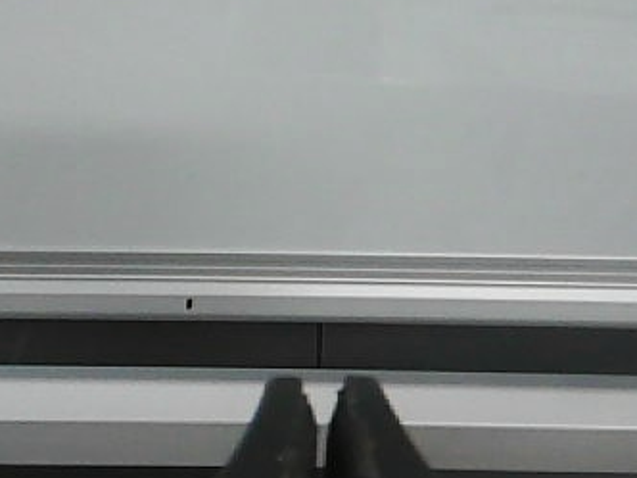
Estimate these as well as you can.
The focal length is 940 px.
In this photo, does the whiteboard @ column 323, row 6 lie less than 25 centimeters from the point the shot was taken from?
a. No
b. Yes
b.
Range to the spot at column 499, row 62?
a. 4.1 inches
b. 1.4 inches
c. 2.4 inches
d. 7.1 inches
d.
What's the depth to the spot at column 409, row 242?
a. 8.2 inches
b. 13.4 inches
a.
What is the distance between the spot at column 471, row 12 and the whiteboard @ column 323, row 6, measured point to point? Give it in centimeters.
2.8 centimeters
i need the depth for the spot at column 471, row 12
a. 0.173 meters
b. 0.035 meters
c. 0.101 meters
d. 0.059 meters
a.
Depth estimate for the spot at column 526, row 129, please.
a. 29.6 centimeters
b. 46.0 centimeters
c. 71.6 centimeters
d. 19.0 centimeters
d.
